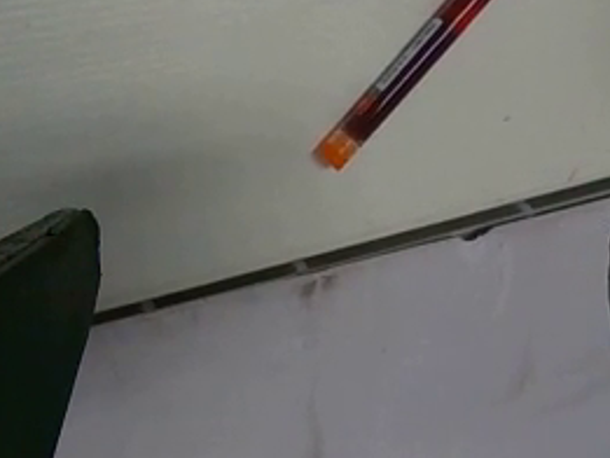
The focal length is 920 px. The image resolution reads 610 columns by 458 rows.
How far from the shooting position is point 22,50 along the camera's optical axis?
0.24m

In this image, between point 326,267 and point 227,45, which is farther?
point 326,267

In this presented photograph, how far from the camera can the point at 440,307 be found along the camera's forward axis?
34.8cm

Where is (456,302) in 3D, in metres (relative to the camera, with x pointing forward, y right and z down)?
(0.351, 0.058, 0.028)

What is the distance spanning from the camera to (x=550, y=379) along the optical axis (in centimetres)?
40.1

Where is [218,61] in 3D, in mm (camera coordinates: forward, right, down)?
(264, -25, -48)

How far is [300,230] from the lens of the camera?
1.007 ft

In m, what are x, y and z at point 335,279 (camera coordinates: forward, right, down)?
(0.319, 0.011, 0.017)

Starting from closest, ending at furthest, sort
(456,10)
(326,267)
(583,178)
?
(456,10)
(326,267)
(583,178)

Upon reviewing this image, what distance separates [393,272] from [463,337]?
0.05 m

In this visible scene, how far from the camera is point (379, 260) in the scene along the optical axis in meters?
0.32

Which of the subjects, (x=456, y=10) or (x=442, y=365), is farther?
(x=442, y=365)

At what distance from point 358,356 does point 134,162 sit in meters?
0.12

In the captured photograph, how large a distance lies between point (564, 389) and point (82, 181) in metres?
0.24

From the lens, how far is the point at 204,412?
1.055ft

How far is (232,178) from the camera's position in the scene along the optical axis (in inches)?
11.25

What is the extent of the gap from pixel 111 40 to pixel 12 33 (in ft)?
0.08

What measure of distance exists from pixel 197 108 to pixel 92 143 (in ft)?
0.10

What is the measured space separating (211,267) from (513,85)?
0.12 m

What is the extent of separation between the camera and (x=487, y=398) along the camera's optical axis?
38.7cm

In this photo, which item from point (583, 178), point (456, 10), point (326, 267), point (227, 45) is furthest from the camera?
point (583, 178)

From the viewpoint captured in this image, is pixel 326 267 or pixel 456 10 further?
pixel 326 267

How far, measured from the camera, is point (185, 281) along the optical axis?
0.973 feet
